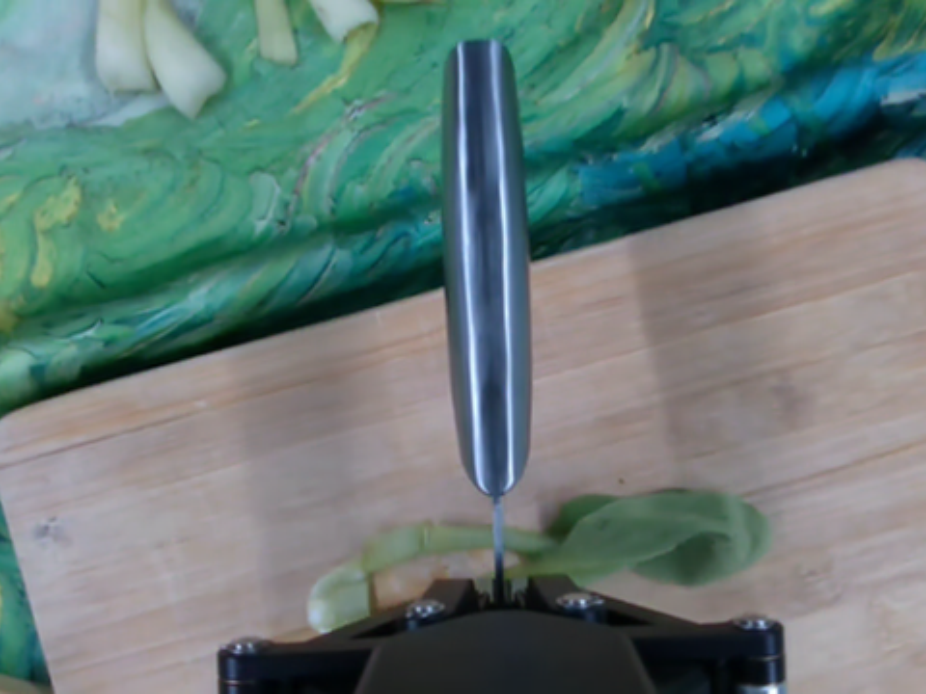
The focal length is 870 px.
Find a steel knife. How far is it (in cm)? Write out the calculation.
Pixel: (489, 251)
Edges: (448, 323), (529, 319)
Apparent size = sqrt((529 - 448)^2 + (323 - 319)^2) = 81 px
Physical size ≈ 1.6 cm
Distance = focal length * physical size / apparent size = 870 * 1.6 / 81 = 17.2 cm
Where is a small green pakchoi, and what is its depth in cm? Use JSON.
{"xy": [654, 536], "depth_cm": 27.4}
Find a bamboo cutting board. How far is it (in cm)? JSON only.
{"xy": [811, 347], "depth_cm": 29.1}
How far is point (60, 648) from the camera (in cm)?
28.9
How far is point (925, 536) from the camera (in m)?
0.289
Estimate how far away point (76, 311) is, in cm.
29.2
